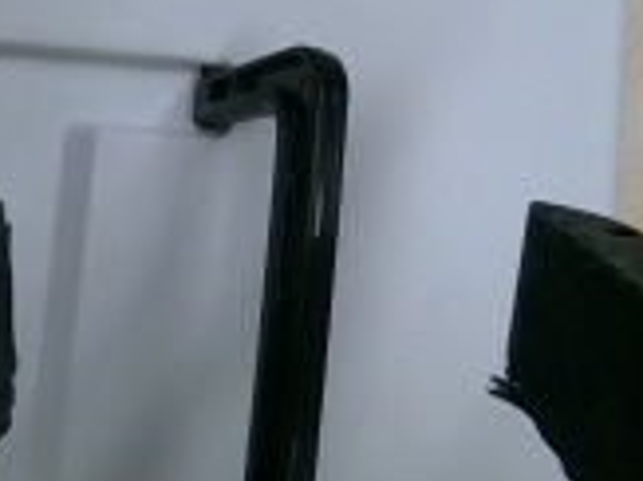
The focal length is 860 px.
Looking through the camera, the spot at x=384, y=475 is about 0.183 meters away.
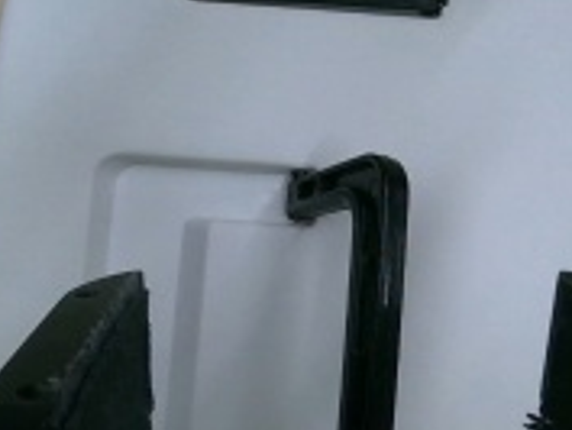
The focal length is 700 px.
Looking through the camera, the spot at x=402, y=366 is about 0.180 meters away.
